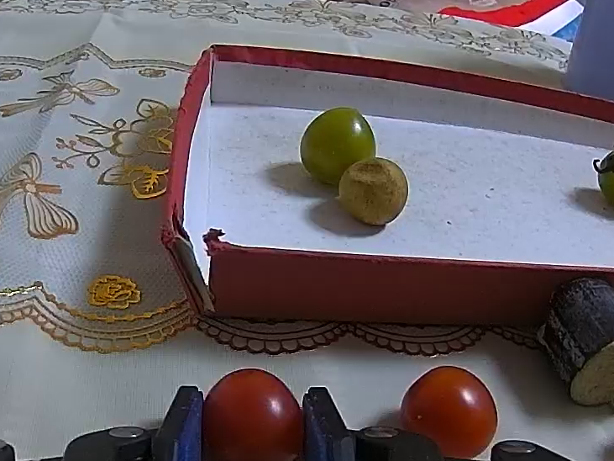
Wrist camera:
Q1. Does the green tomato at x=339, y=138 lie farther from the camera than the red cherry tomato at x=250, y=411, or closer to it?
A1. Farther.

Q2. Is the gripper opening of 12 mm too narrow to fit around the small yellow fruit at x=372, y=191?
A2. Yes.

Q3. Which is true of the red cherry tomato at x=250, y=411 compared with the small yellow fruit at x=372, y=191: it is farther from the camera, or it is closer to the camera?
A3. Closer.

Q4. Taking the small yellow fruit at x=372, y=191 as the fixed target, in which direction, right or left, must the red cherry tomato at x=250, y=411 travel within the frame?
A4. Right.

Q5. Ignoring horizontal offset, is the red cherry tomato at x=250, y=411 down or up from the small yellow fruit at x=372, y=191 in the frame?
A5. Down.

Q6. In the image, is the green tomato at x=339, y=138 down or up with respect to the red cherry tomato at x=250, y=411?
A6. Up.

